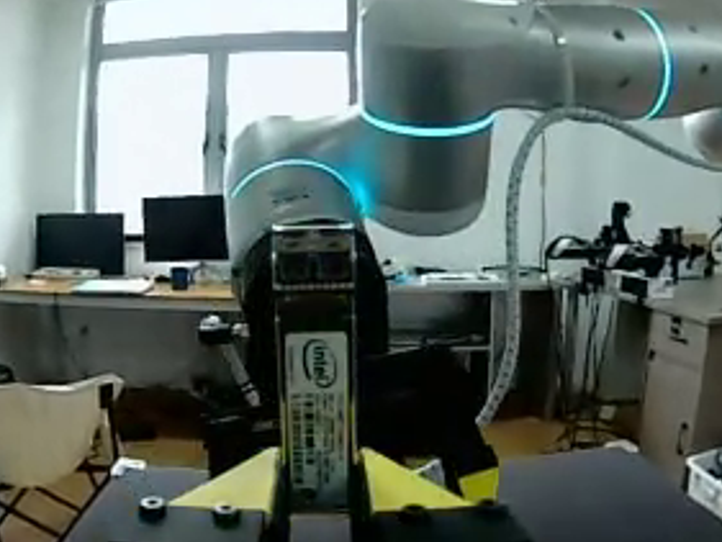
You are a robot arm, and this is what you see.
Straight-line distance, the labelled module at [314, 317] to the spot at pixel [679, 448]? Somewhere around 2.11 m.
what is distance of the labelled module at [314, 317] to the camera The camera is 0.11 m from the labelled module at [314, 317].
I want to know how far the spot at pixel [679, 448] is from the camera. Depth: 1.70 m.
